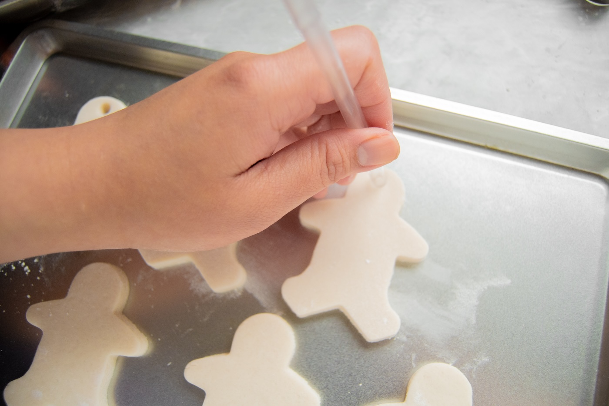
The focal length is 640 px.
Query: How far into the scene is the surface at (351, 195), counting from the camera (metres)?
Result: 0.319
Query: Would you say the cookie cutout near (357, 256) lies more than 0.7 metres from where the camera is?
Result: No.
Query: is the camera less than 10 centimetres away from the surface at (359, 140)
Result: No.
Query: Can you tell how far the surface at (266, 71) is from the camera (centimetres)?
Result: 24.0
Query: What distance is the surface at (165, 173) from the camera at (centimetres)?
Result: 25.3
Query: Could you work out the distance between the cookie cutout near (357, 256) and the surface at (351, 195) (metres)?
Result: 0.033
